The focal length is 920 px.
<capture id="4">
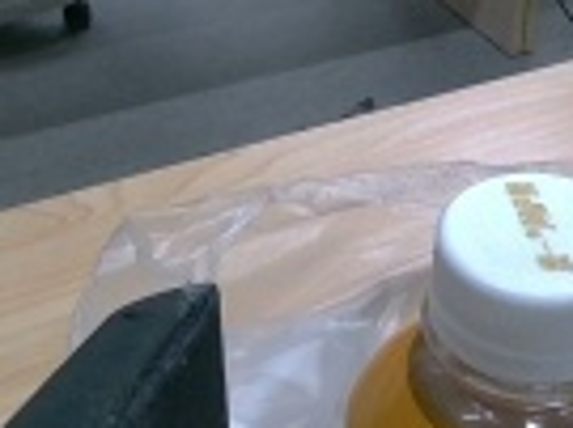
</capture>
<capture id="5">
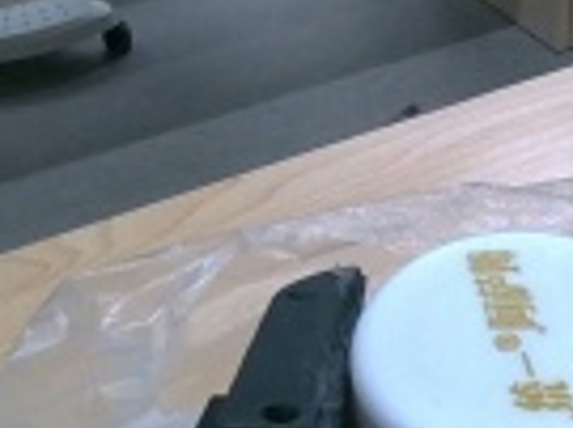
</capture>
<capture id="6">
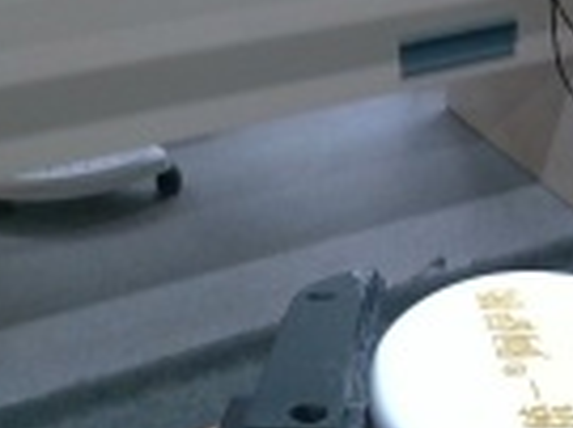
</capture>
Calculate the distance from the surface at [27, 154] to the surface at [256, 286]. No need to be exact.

0.5 m.

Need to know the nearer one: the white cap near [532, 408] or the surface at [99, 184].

The white cap near [532, 408].

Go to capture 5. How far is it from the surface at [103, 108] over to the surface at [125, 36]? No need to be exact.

0.2 m.

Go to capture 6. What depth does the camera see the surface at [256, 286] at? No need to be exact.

1.7 m.

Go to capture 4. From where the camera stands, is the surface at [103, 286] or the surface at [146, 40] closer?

The surface at [103, 286].

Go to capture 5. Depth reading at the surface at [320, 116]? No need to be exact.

1.6 m.

